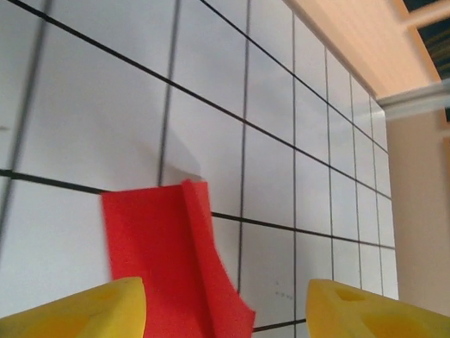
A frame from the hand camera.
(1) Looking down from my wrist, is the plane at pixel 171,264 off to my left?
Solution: yep
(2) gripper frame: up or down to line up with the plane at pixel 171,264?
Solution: down
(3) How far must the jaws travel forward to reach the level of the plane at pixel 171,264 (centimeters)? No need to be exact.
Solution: 13 centimeters
